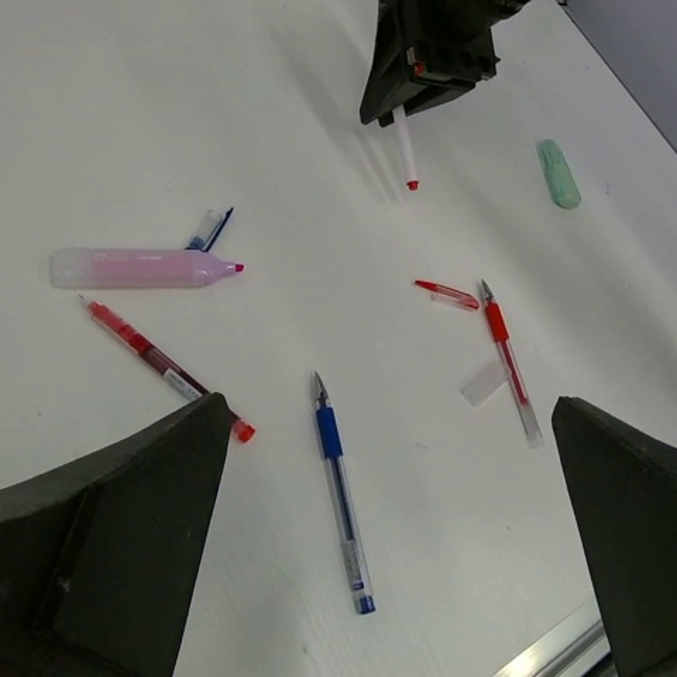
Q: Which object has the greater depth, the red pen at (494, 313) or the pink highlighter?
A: The red pen.
